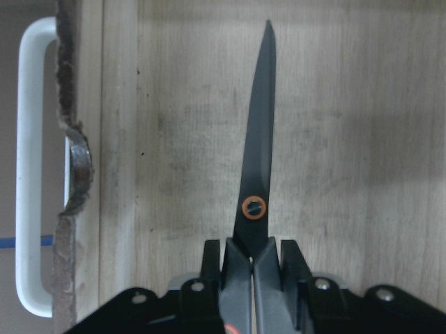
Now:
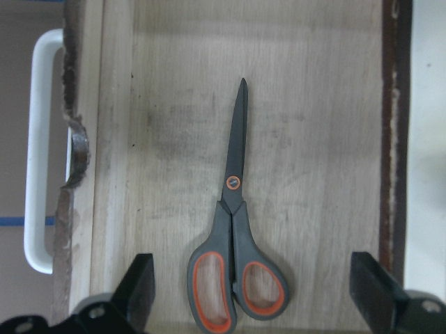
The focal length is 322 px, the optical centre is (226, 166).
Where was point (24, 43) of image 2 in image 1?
[9, 41]
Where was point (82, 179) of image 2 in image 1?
[85, 202]
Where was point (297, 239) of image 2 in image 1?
[339, 256]
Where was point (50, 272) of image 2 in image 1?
[49, 316]
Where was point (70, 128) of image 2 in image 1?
[67, 138]
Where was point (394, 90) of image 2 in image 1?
out of view
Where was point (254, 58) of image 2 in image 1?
[281, 46]
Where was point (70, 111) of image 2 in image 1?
[67, 118]
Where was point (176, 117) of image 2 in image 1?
[192, 119]
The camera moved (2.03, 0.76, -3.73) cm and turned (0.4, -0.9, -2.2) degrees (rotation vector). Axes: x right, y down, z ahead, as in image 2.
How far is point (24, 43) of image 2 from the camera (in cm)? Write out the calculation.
In image 1: (9, 41)
Lens distortion: small
With the camera's turn undone = (9, 41) rotated by (-0.4, 0.9, 2.2) degrees = (22, 37)
Disparity in y = 37 - 43 = -6 px, too small to triangulate
Depth by eye: about 34.8 cm
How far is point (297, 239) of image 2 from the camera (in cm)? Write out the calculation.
In image 1: (339, 256)
Lens distortion: small
With the camera's turn undone = (339, 256) rotated by (-0.4, 0.9, 2.2) degrees = (341, 263)
Disparity in x = 341 - 297 = 44 px
Pixels from centre = 341 - 226 = 115 px
Depth = (focal length * move right - pixels from centre * move ahead) / disparity = (322 * 2.03 - 115 * (-3.73)) / 44 = (653.66 - (-428.95)) / 44 = 1082.61 / 44 = 24.6 cm
